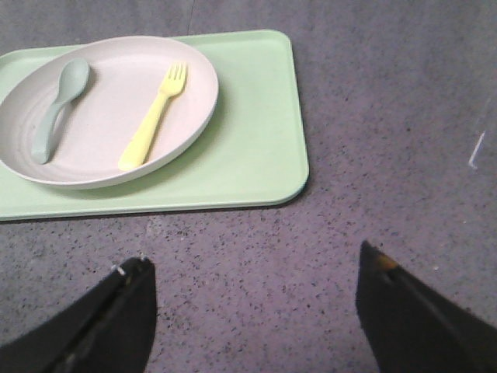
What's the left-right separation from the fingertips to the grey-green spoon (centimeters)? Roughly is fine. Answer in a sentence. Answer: It comes to 20 centimeters to the left.
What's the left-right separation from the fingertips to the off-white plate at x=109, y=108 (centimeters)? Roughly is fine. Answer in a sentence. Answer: It comes to 15 centimeters to the left.
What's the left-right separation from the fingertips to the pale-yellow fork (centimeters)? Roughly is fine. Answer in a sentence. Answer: It comes to 10 centimeters to the left.
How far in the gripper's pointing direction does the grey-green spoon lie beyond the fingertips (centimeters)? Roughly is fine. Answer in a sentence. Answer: It's 30 centimeters.
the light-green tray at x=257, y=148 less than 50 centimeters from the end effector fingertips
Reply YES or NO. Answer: YES
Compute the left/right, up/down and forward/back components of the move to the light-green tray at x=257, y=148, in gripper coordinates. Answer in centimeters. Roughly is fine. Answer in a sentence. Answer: Move 1 centimeter to the right, 3 centimeters down and 25 centimeters forward.
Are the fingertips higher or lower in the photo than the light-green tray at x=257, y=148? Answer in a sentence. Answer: The fingertips are lower in the photo.
